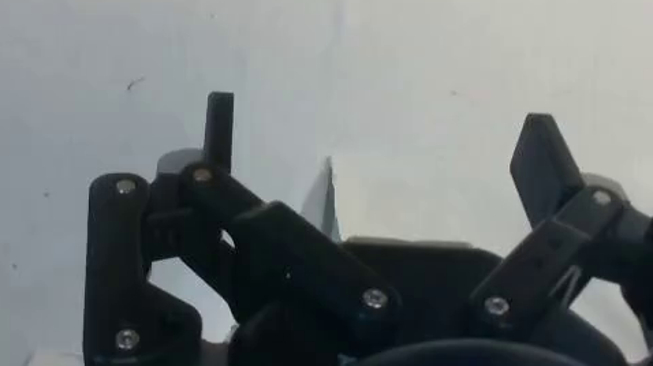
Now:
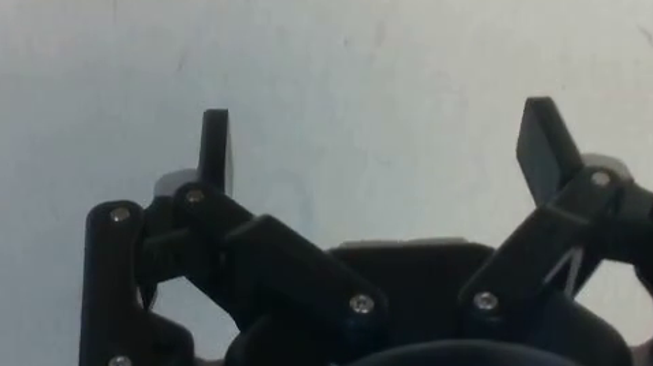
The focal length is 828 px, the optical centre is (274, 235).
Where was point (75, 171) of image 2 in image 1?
out of view
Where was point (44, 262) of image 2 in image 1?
[108, 29]
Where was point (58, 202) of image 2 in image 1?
out of view
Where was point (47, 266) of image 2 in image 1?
[110, 34]
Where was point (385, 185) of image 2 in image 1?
out of view
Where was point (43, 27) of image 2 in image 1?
out of view
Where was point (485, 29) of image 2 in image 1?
out of view
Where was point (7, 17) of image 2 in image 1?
out of view
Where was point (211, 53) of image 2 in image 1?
out of view
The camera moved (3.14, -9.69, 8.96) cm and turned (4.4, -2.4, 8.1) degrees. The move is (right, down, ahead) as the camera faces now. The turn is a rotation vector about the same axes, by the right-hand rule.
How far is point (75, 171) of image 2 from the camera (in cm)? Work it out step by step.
Same point in image 1: out of view, so can't triangulate
Estimated depth: about 45.3 cm
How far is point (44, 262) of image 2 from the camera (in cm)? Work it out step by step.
Same point in image 1: (108, 29)
Lens distortion: small
Corrected for the turn = (108, 29) rotated by (-4.4, 2.4, -8.1) degrees = (124, 119)
Parallax in y = 119 - 262 = -143 px
Pixels from centre = 119 - 235 = -116 px
Depth = (focal length * move down - pixels from centre * move ahead) / parallax = (828 * (-9.69) - (-116) * 8.96) / (-143) = (-8023.32 - (-1039.36)) / (-143) = -6983.96 / (-143) = 48.8 cm
